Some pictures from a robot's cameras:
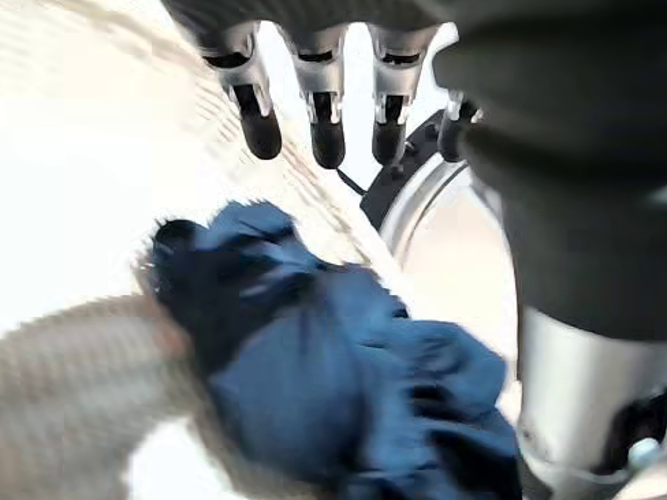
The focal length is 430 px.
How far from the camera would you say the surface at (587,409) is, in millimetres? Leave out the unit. 69
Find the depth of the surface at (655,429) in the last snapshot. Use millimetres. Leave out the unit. 69
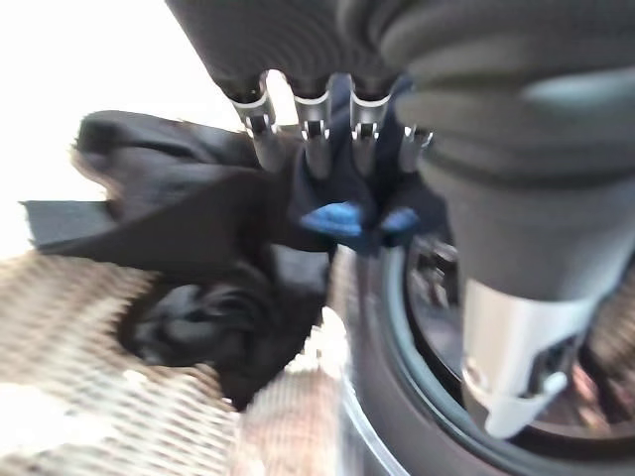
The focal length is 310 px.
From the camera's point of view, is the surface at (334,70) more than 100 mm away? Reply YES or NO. NO
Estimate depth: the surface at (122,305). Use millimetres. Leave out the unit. 201
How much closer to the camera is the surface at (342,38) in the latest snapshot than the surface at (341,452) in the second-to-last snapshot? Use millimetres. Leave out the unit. 117
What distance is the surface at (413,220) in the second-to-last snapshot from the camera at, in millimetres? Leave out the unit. 474
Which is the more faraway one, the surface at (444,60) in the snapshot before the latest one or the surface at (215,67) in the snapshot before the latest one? surface at (215,67) in the snapshot before the latest one
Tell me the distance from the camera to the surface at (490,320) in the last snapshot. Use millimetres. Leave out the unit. 70
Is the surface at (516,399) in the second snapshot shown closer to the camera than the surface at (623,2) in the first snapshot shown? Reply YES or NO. NO
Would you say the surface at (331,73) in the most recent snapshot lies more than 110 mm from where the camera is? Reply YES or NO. NO
